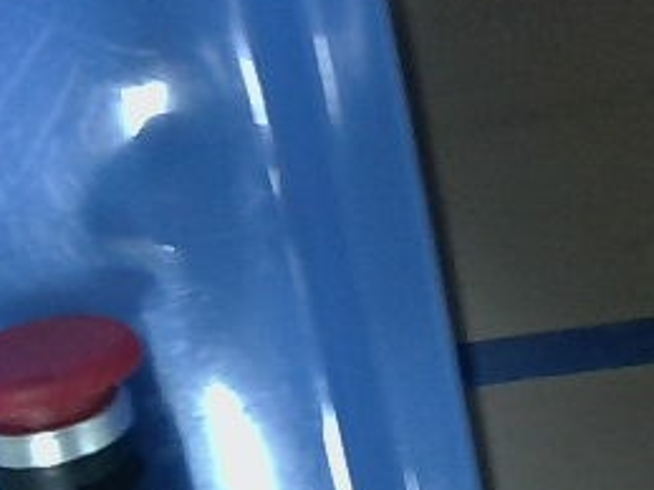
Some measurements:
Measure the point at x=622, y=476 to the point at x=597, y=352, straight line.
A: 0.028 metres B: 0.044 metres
A
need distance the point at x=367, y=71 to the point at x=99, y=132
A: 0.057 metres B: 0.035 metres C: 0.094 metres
A
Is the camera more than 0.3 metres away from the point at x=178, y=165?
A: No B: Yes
A
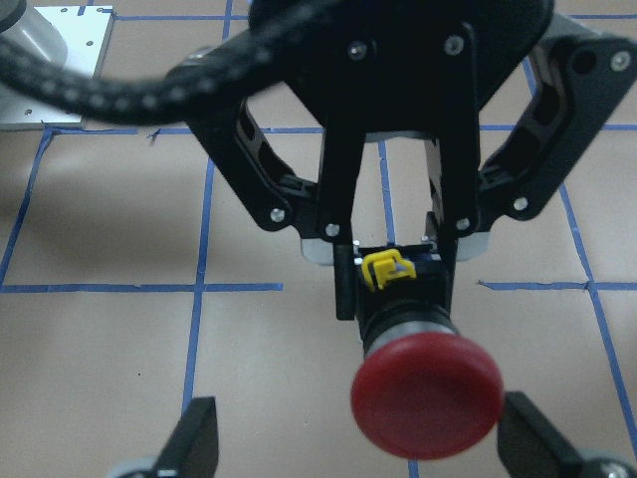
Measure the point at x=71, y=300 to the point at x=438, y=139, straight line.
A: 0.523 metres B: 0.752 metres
A
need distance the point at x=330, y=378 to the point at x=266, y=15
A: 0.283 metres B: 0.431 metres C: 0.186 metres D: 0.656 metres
B
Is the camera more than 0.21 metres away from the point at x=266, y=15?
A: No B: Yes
A
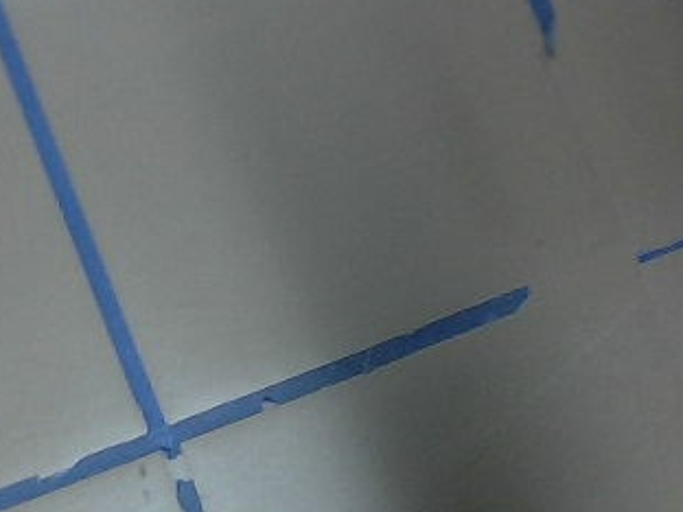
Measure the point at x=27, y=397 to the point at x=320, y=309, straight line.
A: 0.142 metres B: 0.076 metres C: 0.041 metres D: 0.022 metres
A
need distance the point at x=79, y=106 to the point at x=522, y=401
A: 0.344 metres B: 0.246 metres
B
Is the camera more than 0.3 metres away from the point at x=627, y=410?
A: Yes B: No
A
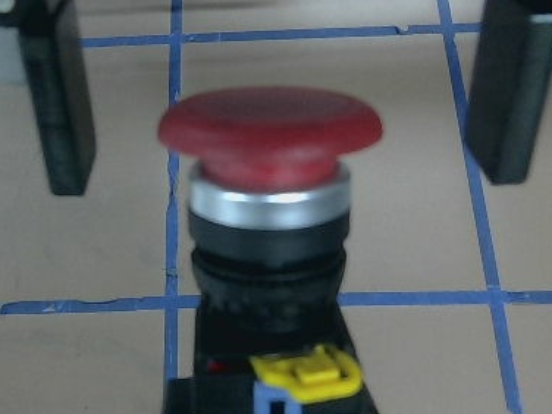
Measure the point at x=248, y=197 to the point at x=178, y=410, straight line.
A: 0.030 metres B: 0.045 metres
B
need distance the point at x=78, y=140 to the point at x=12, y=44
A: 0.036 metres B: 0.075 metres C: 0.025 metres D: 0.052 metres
C
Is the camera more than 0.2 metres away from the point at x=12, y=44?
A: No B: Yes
A
